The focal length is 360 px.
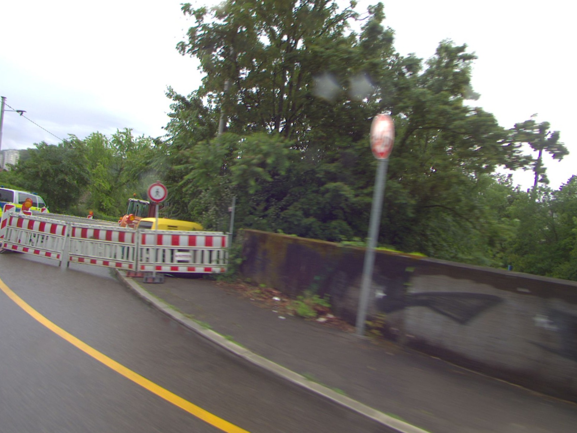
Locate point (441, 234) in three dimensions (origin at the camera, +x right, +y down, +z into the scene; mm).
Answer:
(4970, 562, 11860)

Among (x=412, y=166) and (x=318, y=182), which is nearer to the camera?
(x=412, y=166)

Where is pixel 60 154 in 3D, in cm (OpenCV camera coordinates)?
(-2326, -608, 3534)

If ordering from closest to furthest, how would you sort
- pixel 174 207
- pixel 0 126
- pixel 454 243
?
pixel 174 207, pixel 454 243, pixel 0 126

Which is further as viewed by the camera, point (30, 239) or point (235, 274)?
point (30, 239)

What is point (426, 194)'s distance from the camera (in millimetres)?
10287

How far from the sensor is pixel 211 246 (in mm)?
8558

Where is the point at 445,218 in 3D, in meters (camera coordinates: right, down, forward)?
(4.90, 0.08, 11.38)

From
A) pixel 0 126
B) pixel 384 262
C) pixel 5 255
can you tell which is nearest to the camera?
pixel 384 262

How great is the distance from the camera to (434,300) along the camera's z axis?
4730 millimetres

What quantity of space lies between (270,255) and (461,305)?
3.95 meters

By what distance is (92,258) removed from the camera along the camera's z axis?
867 centimetres

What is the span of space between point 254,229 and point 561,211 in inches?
2113

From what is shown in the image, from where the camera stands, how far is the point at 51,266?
344 inches

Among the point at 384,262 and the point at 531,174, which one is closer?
the point at 384,262

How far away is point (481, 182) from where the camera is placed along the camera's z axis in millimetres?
13791

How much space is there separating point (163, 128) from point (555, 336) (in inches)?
475

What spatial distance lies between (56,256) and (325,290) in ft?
23.4

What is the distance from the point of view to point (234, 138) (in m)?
9.80

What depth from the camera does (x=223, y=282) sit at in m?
8.29

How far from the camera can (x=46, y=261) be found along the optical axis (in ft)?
29.7

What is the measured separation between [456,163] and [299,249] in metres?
4.58

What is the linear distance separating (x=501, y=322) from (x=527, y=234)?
177ft
